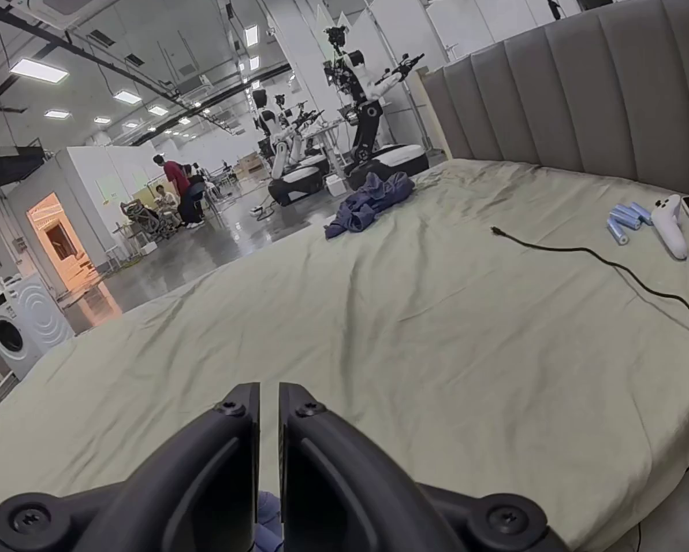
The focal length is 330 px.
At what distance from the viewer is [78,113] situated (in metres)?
5.611

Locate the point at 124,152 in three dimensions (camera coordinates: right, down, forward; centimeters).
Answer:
(-545.6, -313.5, 659.3)

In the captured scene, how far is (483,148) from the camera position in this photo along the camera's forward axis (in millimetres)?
1015

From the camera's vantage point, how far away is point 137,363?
66.7 centimetres

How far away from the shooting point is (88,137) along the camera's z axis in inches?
239.98

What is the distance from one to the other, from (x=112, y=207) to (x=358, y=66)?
695.6 centimetres

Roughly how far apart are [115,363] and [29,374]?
657 millimetres

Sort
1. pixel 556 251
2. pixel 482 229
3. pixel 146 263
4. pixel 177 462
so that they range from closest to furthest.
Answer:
pixel 177 462 → pixel 556 251 → pixel 482 229 → pixel 146 263

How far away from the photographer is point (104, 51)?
4.763 m

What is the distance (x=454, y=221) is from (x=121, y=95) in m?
8.717

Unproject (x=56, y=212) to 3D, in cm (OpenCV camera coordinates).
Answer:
(-689.2, -148.7, 572.6)

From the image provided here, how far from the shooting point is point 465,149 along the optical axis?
111.8cm

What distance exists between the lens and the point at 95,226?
5970 millimetres

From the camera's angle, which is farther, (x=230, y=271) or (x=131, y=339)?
(x=230, y=271)

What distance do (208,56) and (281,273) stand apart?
28.908 ft

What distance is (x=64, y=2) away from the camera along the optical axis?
1.629 m

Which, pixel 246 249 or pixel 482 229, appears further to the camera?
pixel 246 249

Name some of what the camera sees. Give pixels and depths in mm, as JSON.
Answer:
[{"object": "washing machine", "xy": [19, 330], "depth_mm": 1840}, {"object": "bed", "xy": [404, 319], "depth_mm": 505}]
